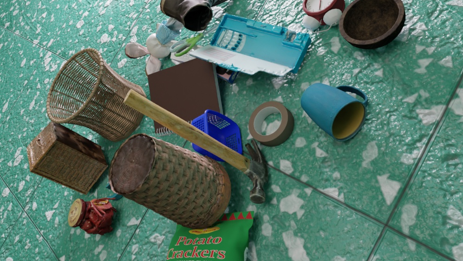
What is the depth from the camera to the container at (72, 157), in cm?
118.8
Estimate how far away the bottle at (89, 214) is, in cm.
108.1
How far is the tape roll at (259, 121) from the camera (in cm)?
91.2
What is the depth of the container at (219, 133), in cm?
94.0
